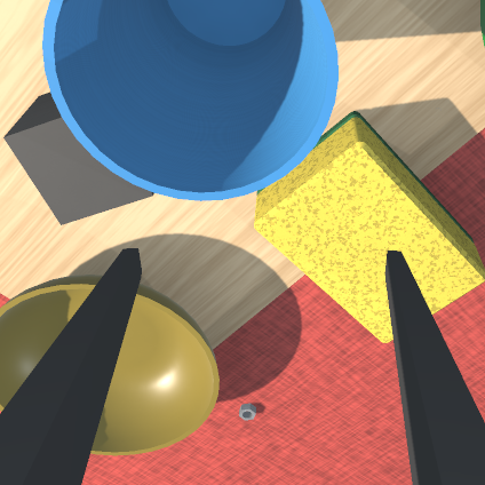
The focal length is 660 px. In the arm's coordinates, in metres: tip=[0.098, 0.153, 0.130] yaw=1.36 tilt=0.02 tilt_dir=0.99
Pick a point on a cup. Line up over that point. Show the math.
Cup: at (191, 71)
Going straight down, the gripper lands at: (268, 180)
Offset right in the image: about -0.032 m
Offset up in the image: about 0.007 m
Image right, in the arm's axes = (cos(yaw), sin(yaw)) = (cos(1.36), sin(1.36)) = (0.209, 0.978)
Image up, in the arm's axes = (-sin(yaw), cos(yaw)) = (-0.978, 0.209)
Move = offset right * image right + offset up * image up = -0.032 * (0.209, 0.978) + 0.007 * (-0.978, 0.209) = (-0.014, -0.030) m
Target = tip + move = (0.098, 0.153) + (-0.014, -0.030) = (0.084, 0.123) m
Distance to move = sqrt((-0.014)^2 + (-0.030)^2) = 0.033 m
Already lined up (within 0.02 m)? 0.033 >= 0.02, so no
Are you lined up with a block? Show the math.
Block: at (65, 166)
Going straight down, the gripper lands at: (268, 180)
Offset right in the image: about -0.086 m
Offset up in the image: about -0.030 m, after correcting for the viewing angle (in raw pixels, the point is above the landing spot)
Image right, in the arm's axes = (cos(yaw), sin(yaw)) = (cos(1.36), sin(1.36)) = (0.209, 0.978)
Image up, in the arm's axes = (-sin(yaw), cos(yaw)) = (-0.978, 0.209)
Move = offset right * image right + offset up * image up = -0.086 * (0.209, 0.978) + (-0.030) * (-0.978, 0.209) = (0.011, -0.090) m
Target = tip + move = (0.098, 0.153) + (0.011, -0.090) = (0.109, 0.063) m
Distance to move = sqrt(0.011^2 + (-0.090)^2) = 0.091 m
Lined up (within 0.02 m)? 0.091 >= 0.02, so no
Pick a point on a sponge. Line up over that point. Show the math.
Sponge: at (363, 221)
Going straight down, the gripper lands at: (268, 180)
Offset right in the image: about 0.040 m
Offset up in the image: about -0.062 m
Image right, in the arm's axes = (cos(yaw), sin(yaw)) = (cos(1.36), sin(1.36)) = (0.209, 0.978)
Image up, in the arm's axes = (-sin(yaw), cos(yaw)) = (-0.978, 0.209)
Move = offset right * image right + offset up * image up = 0.040 * (0.209, 0.978) + (-0.062) * (-0.978, 0.209) = (0.069, 0.026) m
Target = tip + move = (0.098, 0.153) + (0.069, 0.026) = (0.167, 0.179) m
Distance to move = sqrt(0.069^2 + 0.026^2) = 0.074 m
Already lined up (within 0.02 m)? 0.074 >= 0.02, so no
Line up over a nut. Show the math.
Nut: at (247, 412)
Going straight down, the gripper lands at: (268, 180)
Offset right in the image: about -0.022 m
Offset up in the image: about -0.229 m
Image right, in the arm's axes = (cos(yaw), sin(yaw)) = (cos(1.36), sin(1.36)) = (0.209, 0.978)
Image up, in the arm's axes = (-sin(yaw), cos(yaw)) = (-0.978, 0.209)
Move = offset right * image right + offset up * image up = -0.022 * (0.209, 0.978) + (-0.229) * (-0.978, 0.209) = (0.219, -0.069) m
Target = tip + move = (0.098, 0.153) + (0.219, -0.069) = (0.317, 0.084) m
Distance to move = sqrt(0.219^2 + (-0.069)^2) = 0.230 m
Already lined up (within 0.02 m)? 0.230 >= 0.02, so no
